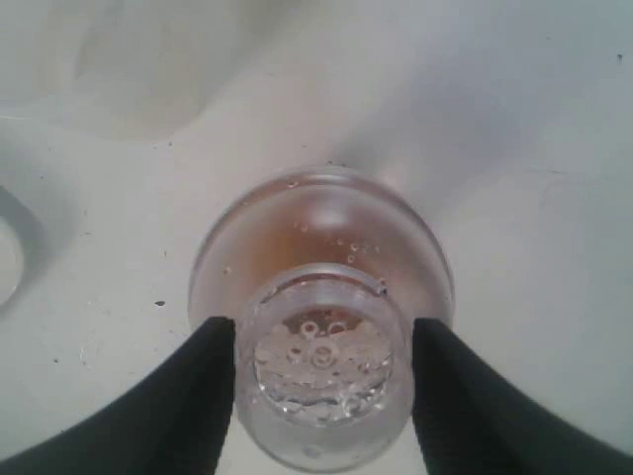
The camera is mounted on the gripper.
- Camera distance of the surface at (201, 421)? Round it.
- 3 inches.
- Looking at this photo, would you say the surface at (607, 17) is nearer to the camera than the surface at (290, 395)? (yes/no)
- No.
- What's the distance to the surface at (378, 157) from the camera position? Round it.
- 12 inches.
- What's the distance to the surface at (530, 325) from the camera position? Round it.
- 13 inches.
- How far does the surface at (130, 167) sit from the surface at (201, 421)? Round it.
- 11 inches.
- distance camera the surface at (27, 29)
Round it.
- 13 inches.
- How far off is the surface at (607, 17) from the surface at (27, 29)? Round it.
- 15 inches.
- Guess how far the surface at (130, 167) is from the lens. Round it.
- 13 inches.
